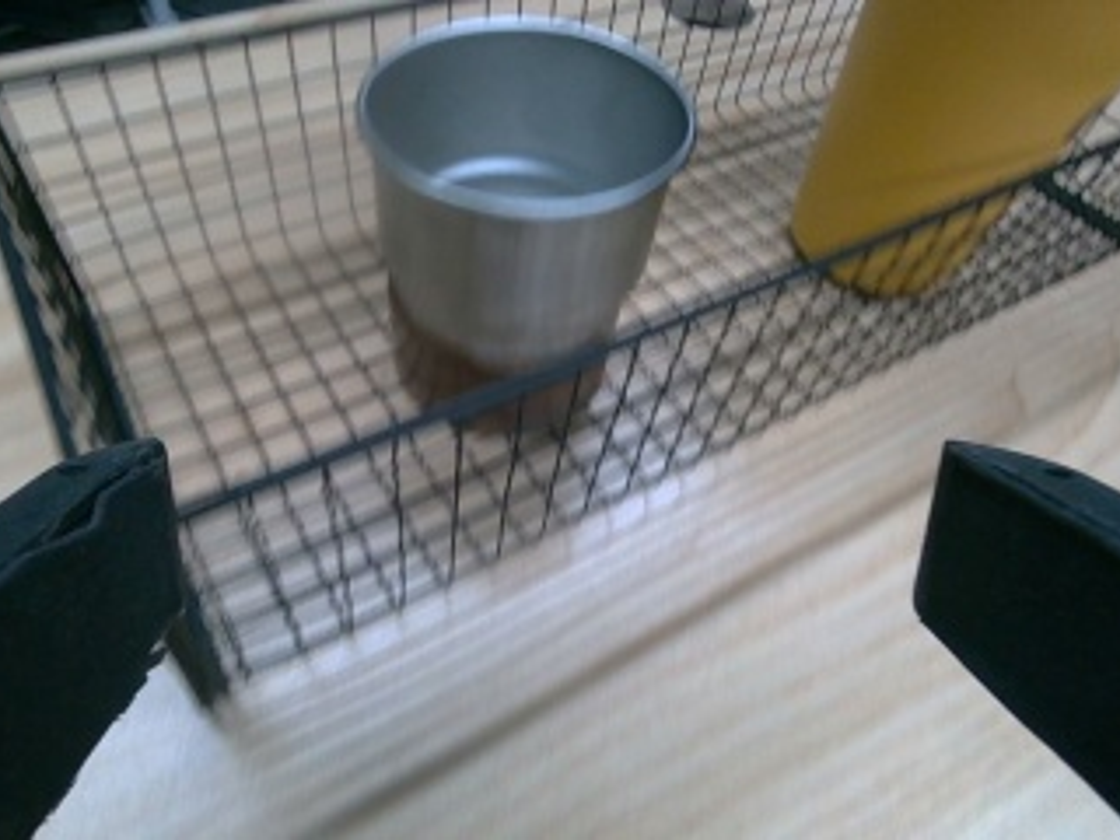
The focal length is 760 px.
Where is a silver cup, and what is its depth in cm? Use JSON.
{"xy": [526, 120], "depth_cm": 21.3}
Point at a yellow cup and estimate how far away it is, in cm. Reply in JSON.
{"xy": [974, 78], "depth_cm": 20.0}
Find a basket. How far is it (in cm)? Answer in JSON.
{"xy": [169, 162], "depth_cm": 29.4}
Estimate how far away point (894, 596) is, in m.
0.200
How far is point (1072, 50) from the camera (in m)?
0.187
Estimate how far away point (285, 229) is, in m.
0.272
